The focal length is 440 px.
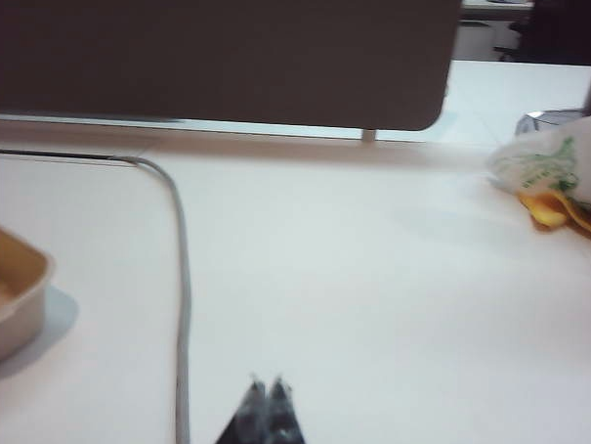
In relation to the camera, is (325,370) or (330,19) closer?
(325,370)

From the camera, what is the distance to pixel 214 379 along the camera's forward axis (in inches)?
11.25

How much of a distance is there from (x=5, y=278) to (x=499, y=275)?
0.405 metres

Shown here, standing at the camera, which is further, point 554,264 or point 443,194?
point 443,194

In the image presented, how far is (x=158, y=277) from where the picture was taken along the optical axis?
0.380m

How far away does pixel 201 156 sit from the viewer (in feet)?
1.988

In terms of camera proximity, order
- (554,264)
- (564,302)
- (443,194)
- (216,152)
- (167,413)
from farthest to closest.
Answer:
1. (216,152)
2. (443,194)
3. (554,264)
4. (564,302)
5. (167,413)

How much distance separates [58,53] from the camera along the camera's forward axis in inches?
24.50

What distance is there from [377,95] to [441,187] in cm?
15.3

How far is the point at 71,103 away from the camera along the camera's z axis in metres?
0.669

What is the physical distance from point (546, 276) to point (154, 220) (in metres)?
0.369

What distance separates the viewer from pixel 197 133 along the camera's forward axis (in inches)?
27.26

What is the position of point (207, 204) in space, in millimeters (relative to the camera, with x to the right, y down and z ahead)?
(-96, -19, 488)

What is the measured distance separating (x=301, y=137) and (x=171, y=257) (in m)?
0.331

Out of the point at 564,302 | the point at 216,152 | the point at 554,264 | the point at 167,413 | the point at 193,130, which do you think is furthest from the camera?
the point at 193,130

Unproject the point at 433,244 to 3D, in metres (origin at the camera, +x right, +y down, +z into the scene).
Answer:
(0.129, 0.021, 0.414)

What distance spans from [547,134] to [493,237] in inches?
4.89

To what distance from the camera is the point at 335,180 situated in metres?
0.535

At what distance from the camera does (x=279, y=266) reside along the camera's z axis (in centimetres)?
38.8

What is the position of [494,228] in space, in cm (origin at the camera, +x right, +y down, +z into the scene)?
(19.7, 0.6, 43.6)

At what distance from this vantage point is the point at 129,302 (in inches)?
13.90

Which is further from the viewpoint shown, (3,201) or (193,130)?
(193,130)

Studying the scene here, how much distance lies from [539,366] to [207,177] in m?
0.402
